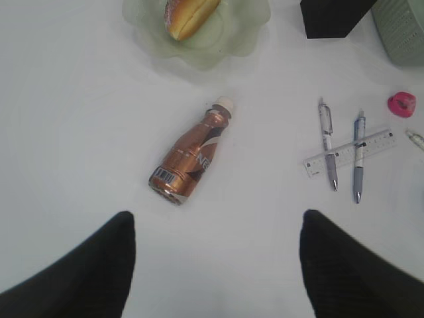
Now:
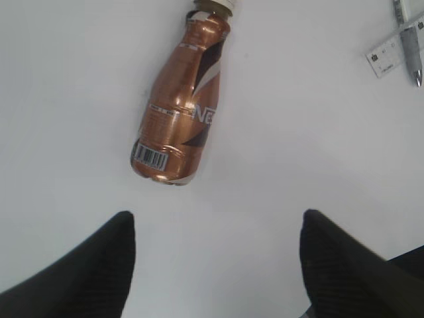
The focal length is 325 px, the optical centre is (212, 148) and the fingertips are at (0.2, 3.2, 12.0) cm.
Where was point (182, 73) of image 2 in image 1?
[197, 136]
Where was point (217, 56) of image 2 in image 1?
[218, 134]
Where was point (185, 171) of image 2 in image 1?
[182, 191]
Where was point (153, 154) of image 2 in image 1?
[167, 174]
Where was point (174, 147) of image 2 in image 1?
[181, 172]
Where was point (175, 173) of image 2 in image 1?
[177, 189]
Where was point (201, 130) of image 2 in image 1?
[199, 170]
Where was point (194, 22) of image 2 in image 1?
[210, 114]
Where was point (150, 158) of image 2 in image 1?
[164, 175]
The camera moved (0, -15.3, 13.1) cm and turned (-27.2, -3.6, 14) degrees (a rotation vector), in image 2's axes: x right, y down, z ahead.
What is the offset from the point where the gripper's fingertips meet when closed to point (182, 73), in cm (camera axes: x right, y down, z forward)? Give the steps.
Same point in image 1: (197, 136)
Lens distortion: small
Corrected for the turn = (197, 136) rotated by (27.2, 3.6, -14) degrees = (193, -30)
Parallax in y = -30 - 73 = -103 px
Pixels from centre = -30 - 148 = -178 px
Depth = (focal length * move down - pixels from centre * move ahead) / parallax = (325 * (-15.3) - (-178) * 13.1) / (-103) = (-4972.5 - (-2331.8)) / (-103) = -2640.7 / (-103) = 25.6 cm
Right of the camera = (x - centre x) * depth / focal length = (182 - 212) * 25.6 / 325 = -2.4 cm
Down from the camera = (y - centre y) * depth / focal length = (73 - 148) * 25.6 / 325 = -5.9 cm
Offset = (right, down, depth) - fingertips = (-2.4, -5.9, 25.6) - (0.2, 3.2, 12.0) = (-2.6, -9.1, 13.6) cm
Would closing now pinch that exact spot? no
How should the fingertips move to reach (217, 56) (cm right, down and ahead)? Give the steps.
Same point in image 1: (218, 134)
Lens distortion: small
Corrected for the turn = (218, 134) rotated by (27.2, 3.6, -14) degrees = (216, -40)
Parallax in y = -40 - 56 = -96 px
Pixels from centre = -40 - 148 = -188 px
Depth = (focal length * move down - pixels from centre * move ahead) / parallax = (325 * (-15.3) - (-188) * 13.1) / (-96) = (-4972.5 - (-2462.8)) / (-96) = -2509.7 / (-96) = 26.1 cm
Right of the camera = (x - centre x) * depth / focal length = (217 - 212) * 26.1 / 325 = 0.4 cm
Down from the camera = (y - centre y) * depth / focal length = (56 - 148) * 26.1 / 325 = -7.4 cm
Offset = (right, down, depth) - fingertips = (0.4, -7.4, 26.1) - (0.2, 3.2, 12.0) = (0.2, -10.6, 14.1) cm
Would closing now pinch that exact spot? no
